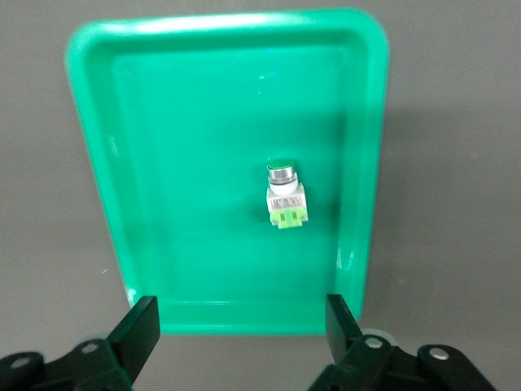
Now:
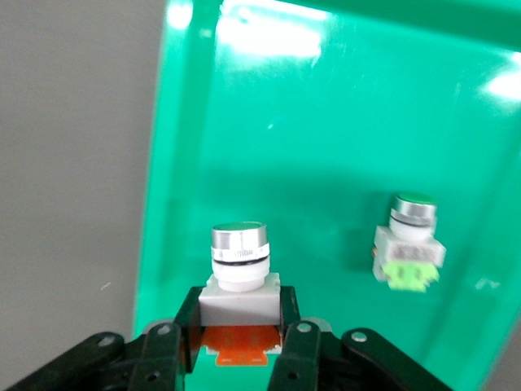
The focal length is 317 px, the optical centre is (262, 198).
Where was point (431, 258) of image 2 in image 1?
[299, 203]
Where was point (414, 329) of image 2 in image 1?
[319, 252]
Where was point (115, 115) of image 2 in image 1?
[69, 155]
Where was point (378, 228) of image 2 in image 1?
[267, 189]
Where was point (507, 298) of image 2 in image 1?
[359, 217]
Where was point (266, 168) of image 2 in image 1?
[179, 166]
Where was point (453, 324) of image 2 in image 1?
[341, 242]
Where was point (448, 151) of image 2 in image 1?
[298, 125]
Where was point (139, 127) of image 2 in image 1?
[87, 159]
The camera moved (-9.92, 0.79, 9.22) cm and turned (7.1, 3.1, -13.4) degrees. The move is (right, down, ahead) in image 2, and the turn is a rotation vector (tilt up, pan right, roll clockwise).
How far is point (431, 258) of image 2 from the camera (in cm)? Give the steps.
Same point in image 1: (299, 203)
Lens distortion: small
With the camera's turn undone = (299, 203) rotated by (-7.1, -3.1, 13.4) degrees = (275, 249)
Parallax in x = 275 − 431 = -156 px
Pixels from centre = 275 − 262 = 13 px
Depth = (focal length × move right − pixels from centre × move ahead) ÷ parallax = (317 × (-9.92) − 13 × 9.22) ÷ (-156) = (-3144.64 − 119.86) ÷ (-156) = -3264.5 ÷ (-156) = 20.9 cm
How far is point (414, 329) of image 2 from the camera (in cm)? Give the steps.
Same point in image 1: (319, 252)
Lens distortion: small
With the camera's turn undone = (319, 252) rotated by (-7.1, -3.1, 13.4) degrees = (284, 303)
Parallax in x = 284 − 414 = -130 px
Pixels from centre = 284 − 262 = 22 px
Depth = (focal length × move right − pixels from centre × move ahead) ÷ parallax = (317 × (-9.92) − 22 × 9.22) ÷ (-130) = (-3144.64 − 202.84) ÷ (-130) = -3347.48 ÷ (-130) = 25.7 cm
